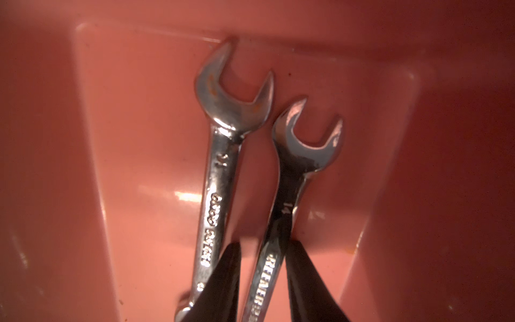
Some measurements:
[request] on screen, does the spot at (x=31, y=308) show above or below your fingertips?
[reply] In the picture, the spot at (x=31, y=308) is below the fingertips.
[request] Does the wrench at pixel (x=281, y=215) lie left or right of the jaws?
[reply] Right, judging by the image.
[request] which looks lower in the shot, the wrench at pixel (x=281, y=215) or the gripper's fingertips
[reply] In the shot, the gripper's fingertips appear lower than the wrench at pixel (x=281, y=215).
